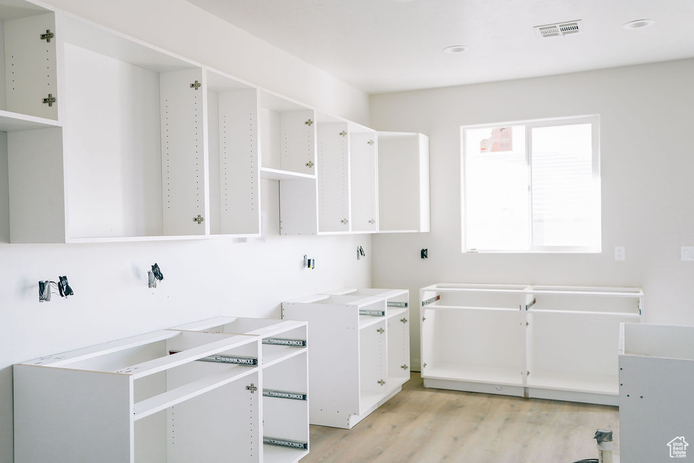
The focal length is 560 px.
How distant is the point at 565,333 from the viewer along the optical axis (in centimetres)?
478

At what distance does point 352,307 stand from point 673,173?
284cm

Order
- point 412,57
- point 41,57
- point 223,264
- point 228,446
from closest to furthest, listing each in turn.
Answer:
point 41,57, point 228,446, point 223,264, point 412,57

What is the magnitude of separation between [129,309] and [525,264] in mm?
3478

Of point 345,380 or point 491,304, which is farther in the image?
point 491,304

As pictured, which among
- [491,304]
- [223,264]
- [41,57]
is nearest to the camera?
[41,57]

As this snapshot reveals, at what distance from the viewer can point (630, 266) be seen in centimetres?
459

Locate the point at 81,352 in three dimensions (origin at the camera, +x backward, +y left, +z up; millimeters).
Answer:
(-2324, 1099, -503)

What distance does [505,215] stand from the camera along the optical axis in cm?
516

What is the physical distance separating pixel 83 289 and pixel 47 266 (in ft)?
0.68

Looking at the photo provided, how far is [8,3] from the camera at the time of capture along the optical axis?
1950 millimetres

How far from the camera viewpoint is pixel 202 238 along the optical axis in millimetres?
2824

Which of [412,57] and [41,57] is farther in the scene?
[412,57]

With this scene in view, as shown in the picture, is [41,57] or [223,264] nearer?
[41,57]

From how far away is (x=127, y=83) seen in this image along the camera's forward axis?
269 centimetres

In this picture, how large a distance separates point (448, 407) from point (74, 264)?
294 centimetres

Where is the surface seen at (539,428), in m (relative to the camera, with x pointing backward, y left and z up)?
(-3.78, -1.29, -1.32)

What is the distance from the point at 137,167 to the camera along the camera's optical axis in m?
2.76

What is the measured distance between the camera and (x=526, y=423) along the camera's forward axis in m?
3.88

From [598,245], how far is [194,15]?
12.0ft

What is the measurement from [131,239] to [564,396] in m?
3.50

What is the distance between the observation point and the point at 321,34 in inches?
146

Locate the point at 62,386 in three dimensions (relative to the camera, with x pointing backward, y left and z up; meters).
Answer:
(-2.06, 1.04, -0.57)
